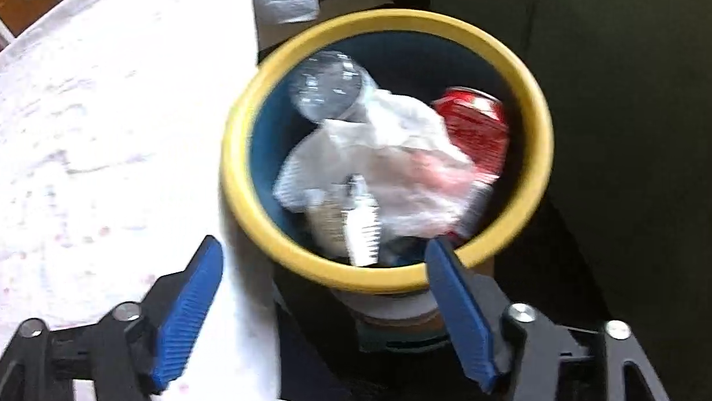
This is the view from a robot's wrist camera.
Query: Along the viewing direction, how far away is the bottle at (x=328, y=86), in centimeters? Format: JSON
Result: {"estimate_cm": 27.9}
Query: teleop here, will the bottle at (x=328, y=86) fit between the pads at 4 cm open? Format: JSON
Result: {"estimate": false}
